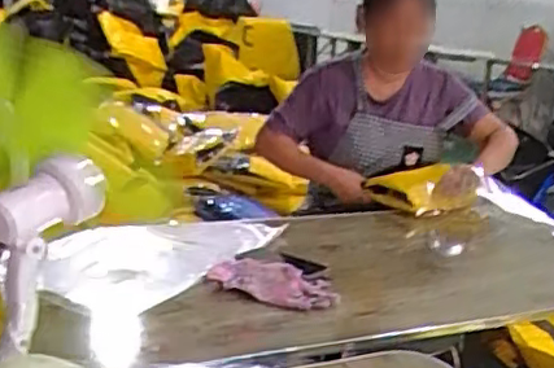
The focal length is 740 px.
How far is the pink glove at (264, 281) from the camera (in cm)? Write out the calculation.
Edges: (217, 264), (337, 303)
Actual span ≈ 20.0 cm
Apparent span = √((337 − 217)² + (303 − 264)²) = 126 px
Depth = focal length × actual span / apparent span = 740 × 20.0 / 126 = 117.5 cm
